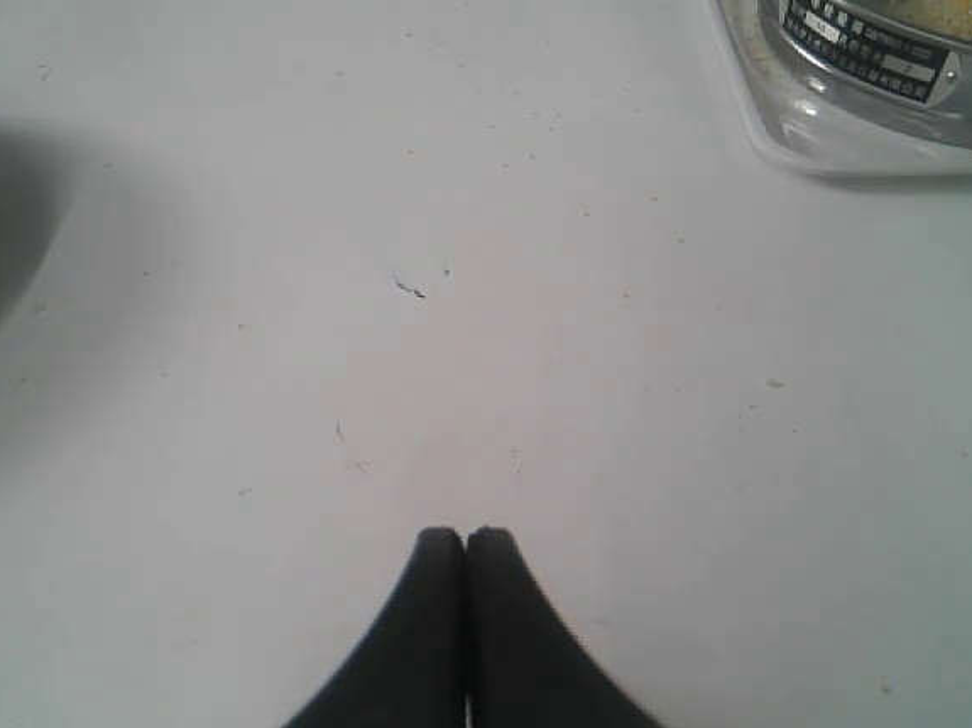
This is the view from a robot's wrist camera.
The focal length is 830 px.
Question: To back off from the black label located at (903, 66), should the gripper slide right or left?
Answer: left

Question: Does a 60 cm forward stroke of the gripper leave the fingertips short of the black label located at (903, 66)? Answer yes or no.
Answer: no

